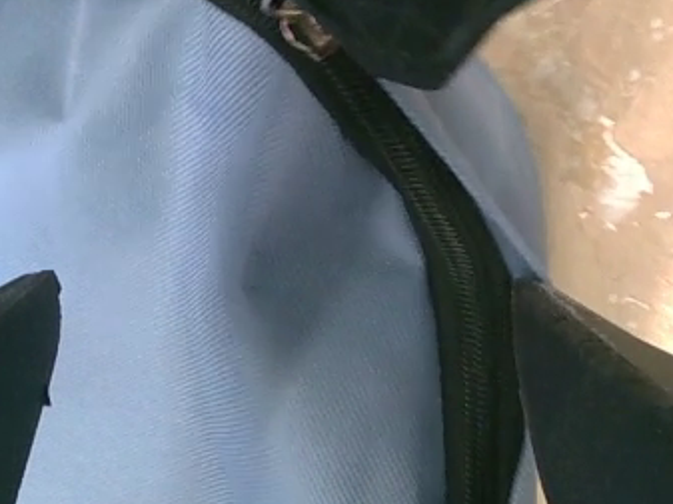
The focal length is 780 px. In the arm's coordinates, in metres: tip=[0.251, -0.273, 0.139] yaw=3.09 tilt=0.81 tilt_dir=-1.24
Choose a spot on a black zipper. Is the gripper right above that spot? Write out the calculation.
Black zipper: at (470, 283)
Where the gripper would land: (348, 253)
Gap right in the picture: about 0.031 m
Gap up in the picture: about 0.000 m
Picture right, in the arm's axes = (cos(yaw), sin(yaw)) = (cos(3.09), sin(3.09)) = (-0.999, 0.052)
Picture up, in the arm's axes = (-sin(yaw), cos(yaw)) = (-0.052, -0.999)
Move = gap right * picture right + gap up * picture up = 0.031 * (-0.999, 0.052) + 0.000 * (-0.052, -0.999) = (-0.031, 0.002) m
Target = tip + move = (0.251, -0.273) + (-0.031, 0.002) = (0.220, -0.271) m
Length of the move = sqrt((-0.031)^2 + 0.002^2) = 0.031 m
Lined up (within 0.02 m)? 0.031 >= 0.02, so no
